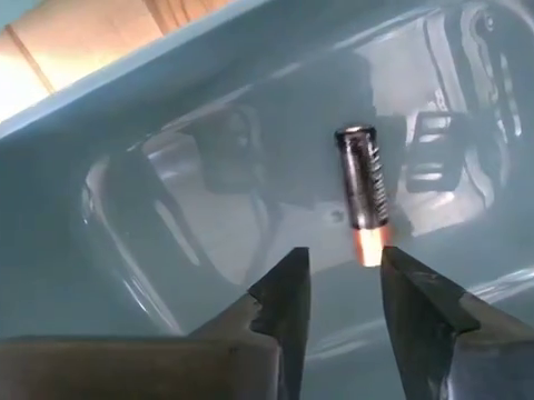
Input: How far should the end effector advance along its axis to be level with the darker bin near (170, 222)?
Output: Estimated 0.034 m.
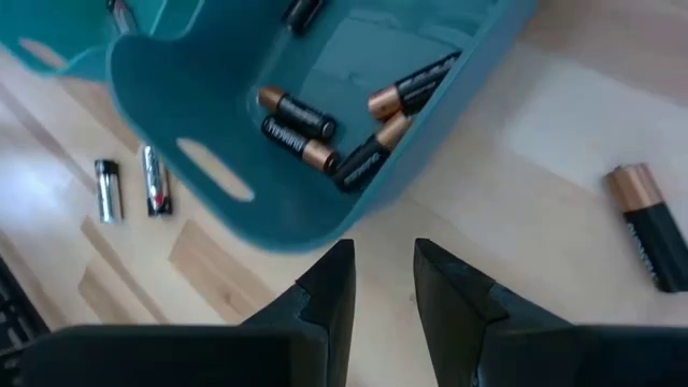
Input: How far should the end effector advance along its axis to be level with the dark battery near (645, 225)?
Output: Estimated 0.021 m.
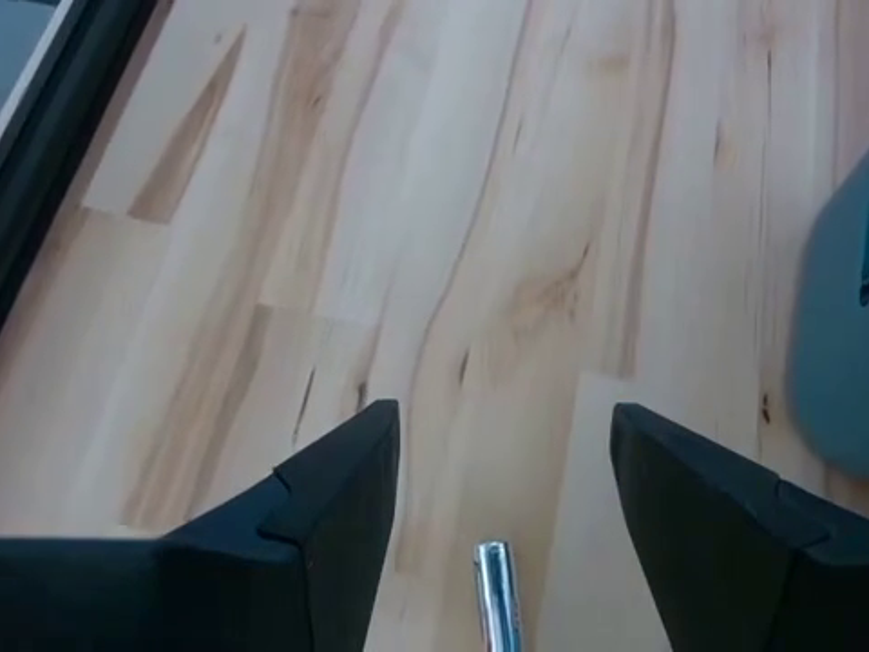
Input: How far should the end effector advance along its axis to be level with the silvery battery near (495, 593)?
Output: Estimated 0.062 m.
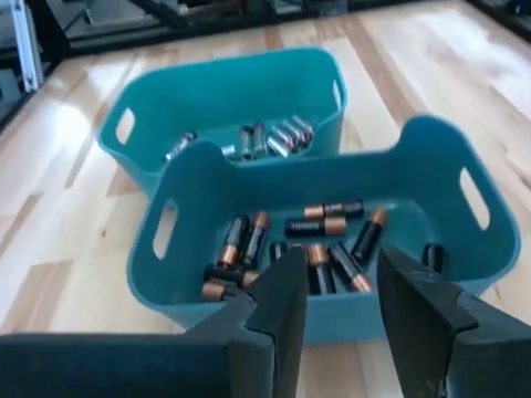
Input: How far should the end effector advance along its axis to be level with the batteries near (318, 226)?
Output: Estimated 0.164 m.
